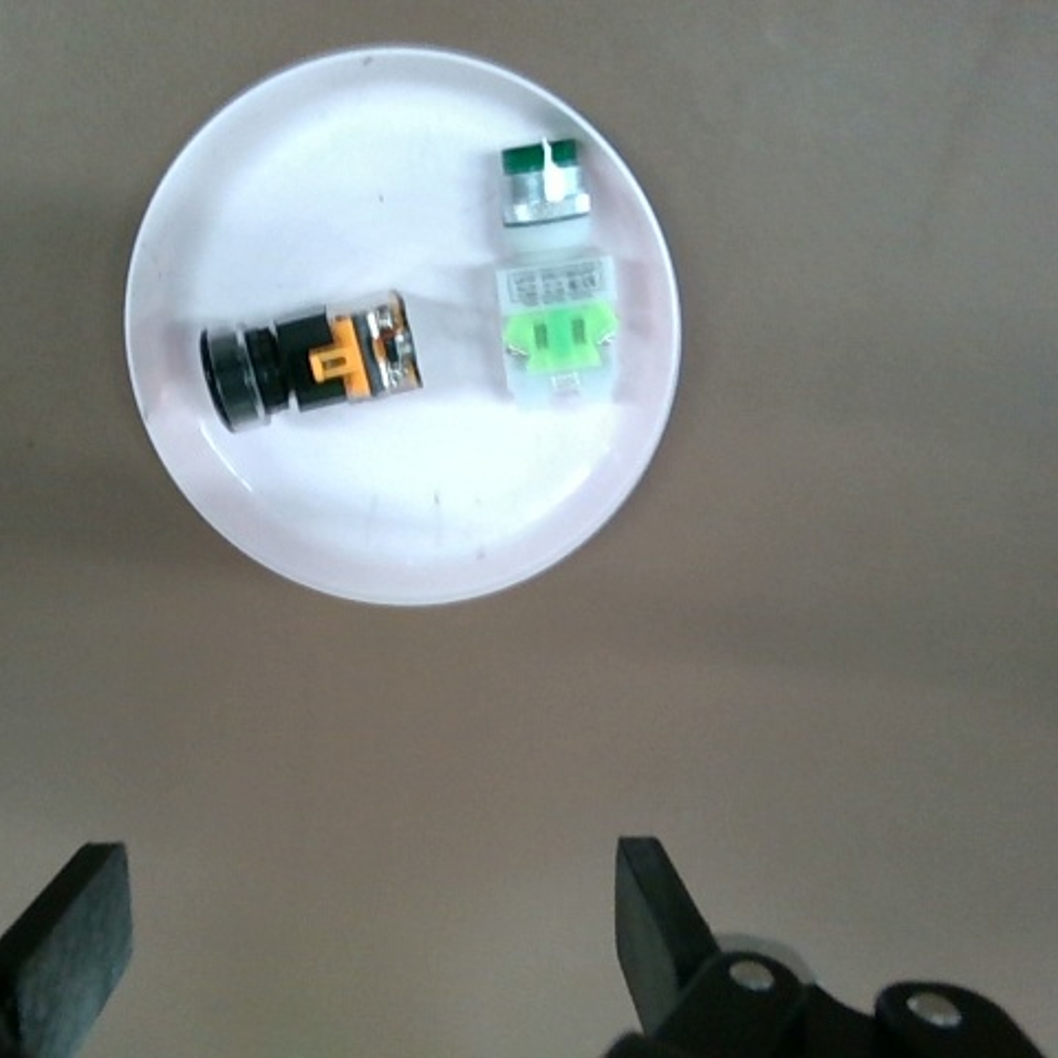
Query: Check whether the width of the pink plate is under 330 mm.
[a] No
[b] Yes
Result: [b] Yes
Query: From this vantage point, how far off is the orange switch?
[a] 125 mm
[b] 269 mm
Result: [b] 269 mm
